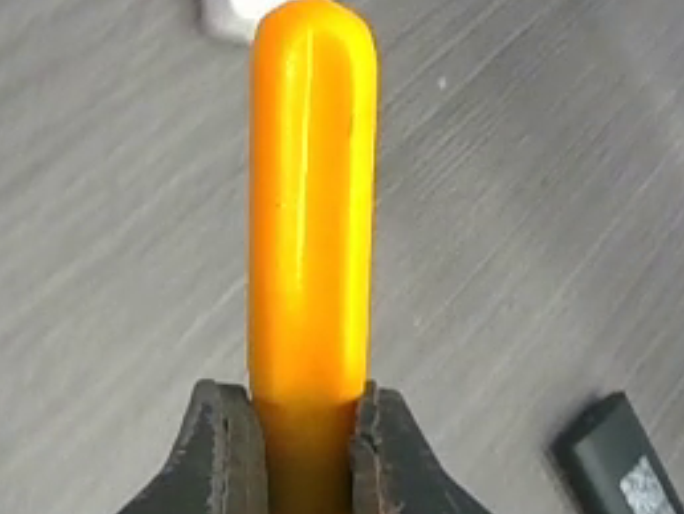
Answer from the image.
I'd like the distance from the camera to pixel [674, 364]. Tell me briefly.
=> Depth: 42.5 centimetres.
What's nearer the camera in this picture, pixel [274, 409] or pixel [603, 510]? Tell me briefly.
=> Pixel [274, 409] is nearer.
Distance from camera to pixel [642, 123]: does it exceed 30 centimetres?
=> Yes
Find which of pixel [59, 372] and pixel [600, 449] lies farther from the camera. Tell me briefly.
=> Pixel [600, 449] is deeper.
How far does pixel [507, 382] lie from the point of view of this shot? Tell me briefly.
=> Somewhere near 36.9 centimetres.
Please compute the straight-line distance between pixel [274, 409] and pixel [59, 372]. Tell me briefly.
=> Just about 15.8 centimetres.
